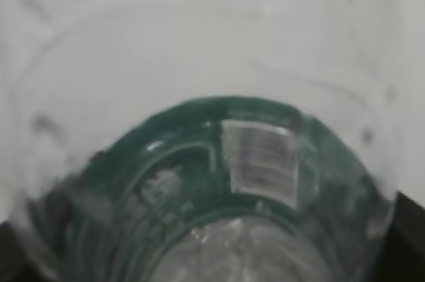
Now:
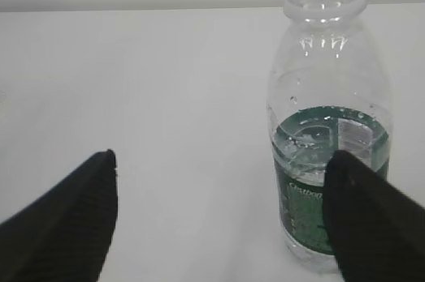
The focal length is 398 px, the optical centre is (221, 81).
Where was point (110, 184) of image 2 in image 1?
on the gripper
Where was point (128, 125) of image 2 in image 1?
out of view
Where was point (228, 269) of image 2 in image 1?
out of view
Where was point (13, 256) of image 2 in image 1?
on the gripper
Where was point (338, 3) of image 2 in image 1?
out of view
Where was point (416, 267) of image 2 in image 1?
on the gripper
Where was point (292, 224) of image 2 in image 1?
out of view
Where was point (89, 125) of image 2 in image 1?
out of view
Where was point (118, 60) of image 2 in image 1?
out of view
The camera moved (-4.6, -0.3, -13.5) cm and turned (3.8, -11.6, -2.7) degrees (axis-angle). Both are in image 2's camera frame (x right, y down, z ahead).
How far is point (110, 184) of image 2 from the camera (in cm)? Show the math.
In image 1: it moves with the camera, so can't triangulate
Estimated depth ≈ 10.8 cm
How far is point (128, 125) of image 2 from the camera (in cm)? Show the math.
In image 1: out of view, so can't triangulate
Estimated depth ≈ 36.6 cm
